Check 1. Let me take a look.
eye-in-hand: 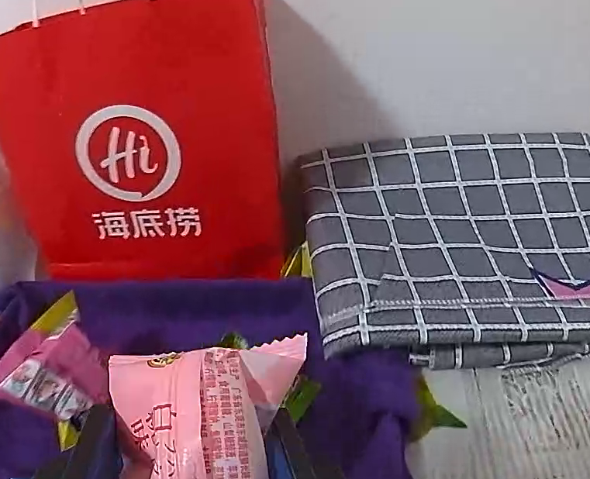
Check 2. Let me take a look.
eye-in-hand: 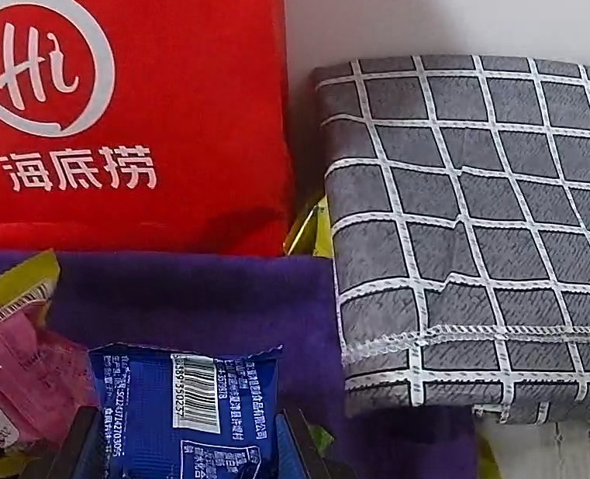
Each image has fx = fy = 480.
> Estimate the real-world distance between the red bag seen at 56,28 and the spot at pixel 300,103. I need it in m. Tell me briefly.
It comes to 0.187 m.
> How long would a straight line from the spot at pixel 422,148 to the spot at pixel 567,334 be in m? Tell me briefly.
Roughly 0.134 m.
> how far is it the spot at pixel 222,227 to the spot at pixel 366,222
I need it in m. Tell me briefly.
That's roughly 0.080 m.
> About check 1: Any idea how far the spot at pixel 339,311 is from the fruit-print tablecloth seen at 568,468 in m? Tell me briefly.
Roughly 0.212 m.
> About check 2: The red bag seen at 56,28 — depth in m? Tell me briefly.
That's 0.178 m.
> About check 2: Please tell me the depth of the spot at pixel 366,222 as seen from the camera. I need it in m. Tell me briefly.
The camera is 0.235 m from the spot at pixel 366,222.
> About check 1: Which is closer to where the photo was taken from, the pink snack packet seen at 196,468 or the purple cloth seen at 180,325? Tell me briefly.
The pink snack packet sits closer.
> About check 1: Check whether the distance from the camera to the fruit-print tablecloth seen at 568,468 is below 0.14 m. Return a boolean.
False
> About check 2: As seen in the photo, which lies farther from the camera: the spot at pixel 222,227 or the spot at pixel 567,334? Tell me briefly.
Looks like the spot at pixel 222,227.
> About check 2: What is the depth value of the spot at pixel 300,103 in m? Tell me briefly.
Close to 0.332 m.
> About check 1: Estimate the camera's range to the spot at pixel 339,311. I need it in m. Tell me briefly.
Depth: 0.342 m.
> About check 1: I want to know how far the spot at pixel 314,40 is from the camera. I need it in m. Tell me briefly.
Around 0.425 m.
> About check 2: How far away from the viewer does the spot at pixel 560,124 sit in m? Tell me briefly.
Maybe 0.285 m.
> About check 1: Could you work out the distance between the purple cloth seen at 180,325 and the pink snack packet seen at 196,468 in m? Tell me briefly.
About 0.316 m apart.
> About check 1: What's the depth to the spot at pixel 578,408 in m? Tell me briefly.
Approximately 0.321 m.
